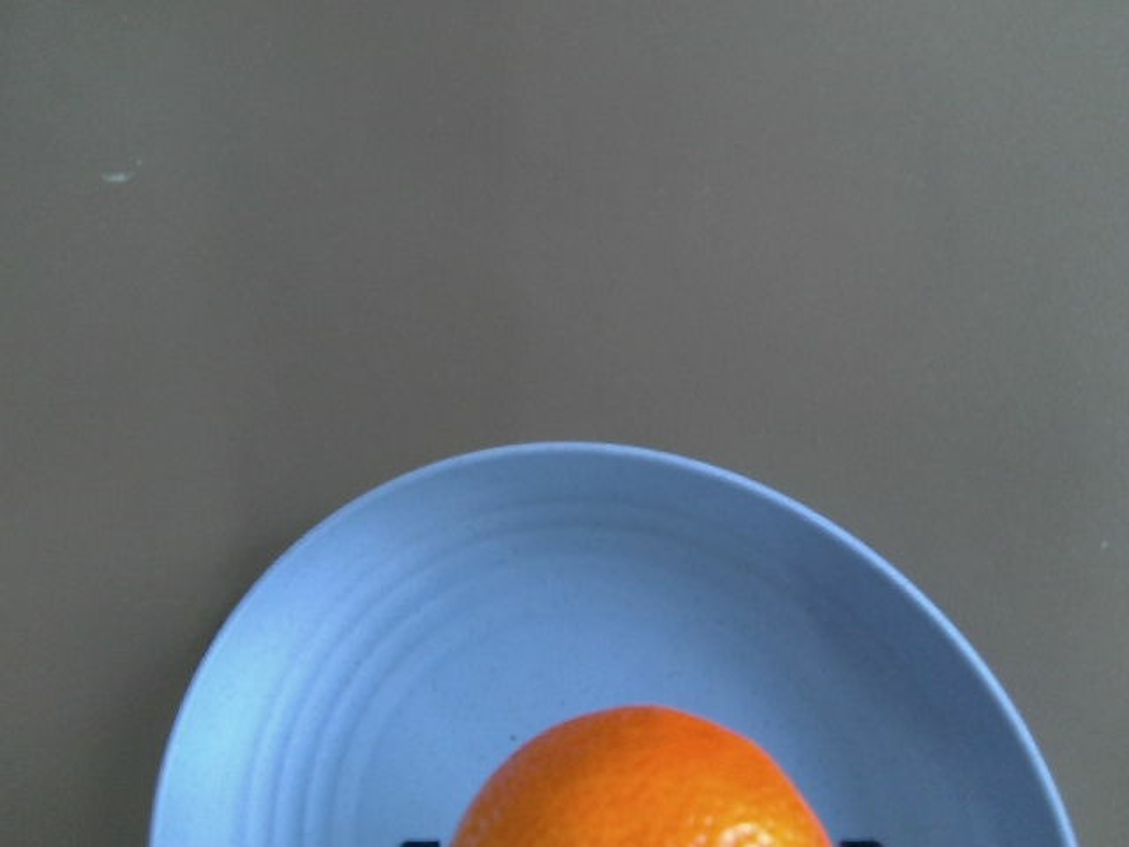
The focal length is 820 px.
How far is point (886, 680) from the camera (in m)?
0.20
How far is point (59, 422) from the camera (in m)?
0.27
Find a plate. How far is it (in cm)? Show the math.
Position in the image: (528, 600)
Opposite edges: (212, 645), (971, 645)
Span in pixels = 971 - 212 = 759 px
True span ≈ 18.8 cm
Depth = focal length × true span / span in pixels = 820 × 18.8 / 759 = 20.3 cm
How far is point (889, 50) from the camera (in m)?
0.22
